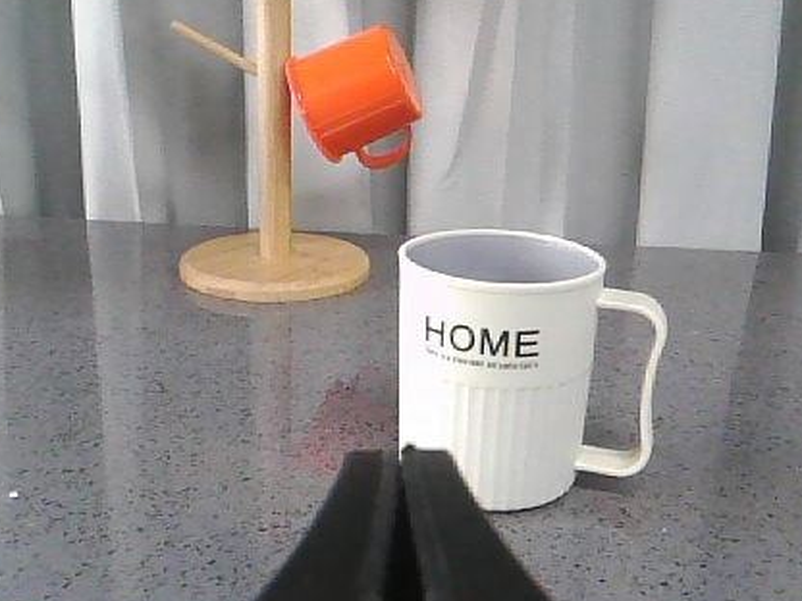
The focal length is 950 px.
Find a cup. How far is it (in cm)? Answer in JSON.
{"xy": [502, 303], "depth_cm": 34.5}
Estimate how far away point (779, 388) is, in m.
0.50
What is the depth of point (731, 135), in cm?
71.5
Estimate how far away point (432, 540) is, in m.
0.09
